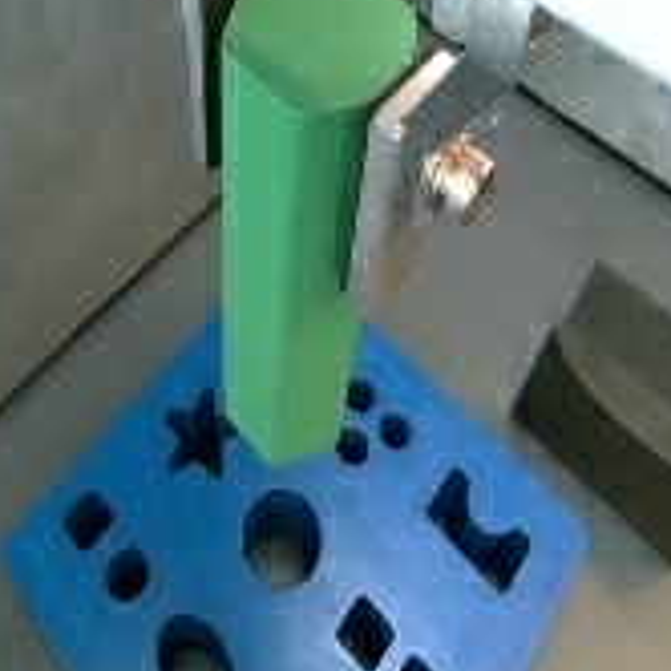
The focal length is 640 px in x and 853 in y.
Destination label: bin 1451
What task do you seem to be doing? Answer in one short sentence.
I seem to be inserting a peg into a matching hole in a board.

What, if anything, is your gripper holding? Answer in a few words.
a green angular peg

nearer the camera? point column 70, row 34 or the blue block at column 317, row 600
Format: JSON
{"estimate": "blue block at column 317, row 600"}

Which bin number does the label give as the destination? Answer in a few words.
bin 1451

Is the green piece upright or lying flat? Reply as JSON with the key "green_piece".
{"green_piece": "upright"}

